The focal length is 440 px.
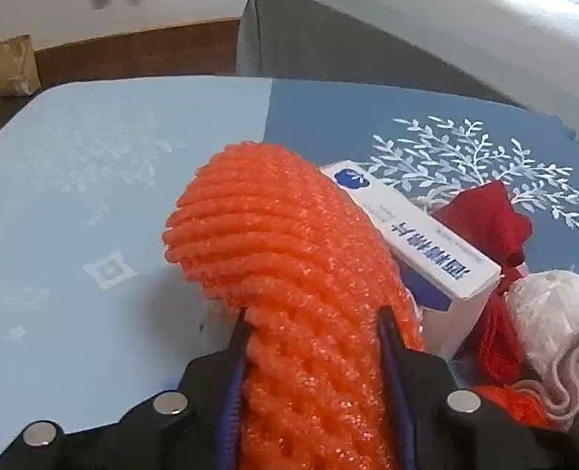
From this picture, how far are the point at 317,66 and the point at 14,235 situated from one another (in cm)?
111.8

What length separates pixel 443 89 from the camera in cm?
79.6

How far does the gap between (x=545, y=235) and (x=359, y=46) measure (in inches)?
34.63

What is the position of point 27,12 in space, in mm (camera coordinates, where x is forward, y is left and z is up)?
(1517, 1180, 950)

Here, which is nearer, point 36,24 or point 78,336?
point 78,336

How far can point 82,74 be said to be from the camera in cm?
180.6

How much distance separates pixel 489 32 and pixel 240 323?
1.056 meters

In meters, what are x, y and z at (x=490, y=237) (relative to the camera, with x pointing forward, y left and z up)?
(0.196, -0.096, -0.002)

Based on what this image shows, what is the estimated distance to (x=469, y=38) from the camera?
0.827m

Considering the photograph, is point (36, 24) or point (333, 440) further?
point (36, 24)

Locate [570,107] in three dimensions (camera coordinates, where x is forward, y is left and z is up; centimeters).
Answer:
(60.3, -46.5, 20.6)

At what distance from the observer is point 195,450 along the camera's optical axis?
0.234 feet

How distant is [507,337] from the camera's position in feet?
0.602

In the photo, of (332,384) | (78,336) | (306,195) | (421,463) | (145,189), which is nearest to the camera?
(421,463)

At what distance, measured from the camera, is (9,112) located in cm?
150.8

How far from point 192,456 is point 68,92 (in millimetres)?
461

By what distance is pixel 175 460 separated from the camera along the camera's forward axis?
69 mm

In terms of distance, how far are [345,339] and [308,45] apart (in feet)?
4.216

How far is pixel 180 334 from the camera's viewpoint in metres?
0.210

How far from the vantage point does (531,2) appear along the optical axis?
1494 millimetres

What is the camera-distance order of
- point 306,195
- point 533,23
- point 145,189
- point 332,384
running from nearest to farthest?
point 332,384 → point 306,195 → point 145,189 → point 533,23

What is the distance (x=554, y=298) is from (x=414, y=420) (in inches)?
5.76
